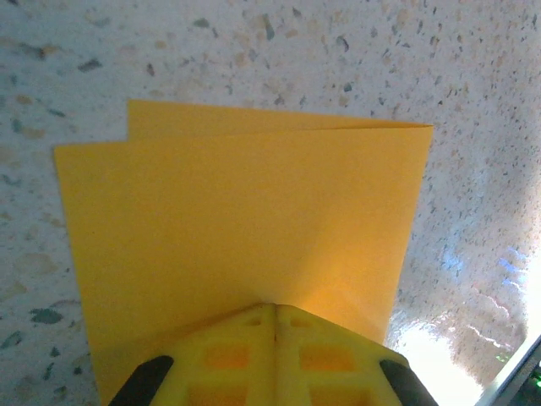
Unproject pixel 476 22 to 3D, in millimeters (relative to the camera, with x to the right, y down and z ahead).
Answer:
(69, -60, 109)

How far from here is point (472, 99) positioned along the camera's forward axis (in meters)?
0.12

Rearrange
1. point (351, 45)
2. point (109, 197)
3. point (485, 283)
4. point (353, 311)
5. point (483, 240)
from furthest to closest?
1. point (485, 283)
2. point (483, 240)
3. point (353, 311)
4. point (351, 45)
5. point (109, 197)

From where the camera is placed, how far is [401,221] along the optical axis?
120 mm

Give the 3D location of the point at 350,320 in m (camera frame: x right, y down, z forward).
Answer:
(0.029, 0.043, 0.119)

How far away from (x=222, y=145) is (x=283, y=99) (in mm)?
18

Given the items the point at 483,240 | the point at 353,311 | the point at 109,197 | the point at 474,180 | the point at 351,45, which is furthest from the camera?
the point at 483,240

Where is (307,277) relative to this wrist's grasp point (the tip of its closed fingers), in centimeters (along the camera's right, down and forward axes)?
(1.0, -1.2, 0.5)

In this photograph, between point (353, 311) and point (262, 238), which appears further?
point (353, 311)

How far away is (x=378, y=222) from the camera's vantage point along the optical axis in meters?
0.11

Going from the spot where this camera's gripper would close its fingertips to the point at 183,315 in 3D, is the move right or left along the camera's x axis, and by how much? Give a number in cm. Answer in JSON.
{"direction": "left", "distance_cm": 2.1}

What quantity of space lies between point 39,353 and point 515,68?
18.3cm

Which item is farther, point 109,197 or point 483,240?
point 483,240

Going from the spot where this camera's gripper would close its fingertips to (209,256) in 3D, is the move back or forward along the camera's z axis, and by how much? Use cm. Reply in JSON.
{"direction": "back", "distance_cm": 1.8}

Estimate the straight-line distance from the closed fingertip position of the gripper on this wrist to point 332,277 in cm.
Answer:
2.4

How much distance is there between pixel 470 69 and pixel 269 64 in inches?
3.44

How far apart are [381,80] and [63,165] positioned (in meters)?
0.08

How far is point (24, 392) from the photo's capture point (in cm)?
6.0

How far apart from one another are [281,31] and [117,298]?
6.4cm

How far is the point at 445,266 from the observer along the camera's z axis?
0.509 feet

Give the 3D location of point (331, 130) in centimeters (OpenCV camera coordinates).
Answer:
(1.6, -1.9, 8.5)

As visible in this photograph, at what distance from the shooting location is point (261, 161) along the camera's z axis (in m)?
0.08

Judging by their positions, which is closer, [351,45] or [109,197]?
[109,197]

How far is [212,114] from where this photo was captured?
0.214ft

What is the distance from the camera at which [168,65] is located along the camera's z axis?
58 millimetres

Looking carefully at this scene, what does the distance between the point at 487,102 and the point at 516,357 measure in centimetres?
31.8

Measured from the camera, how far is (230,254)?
79mm
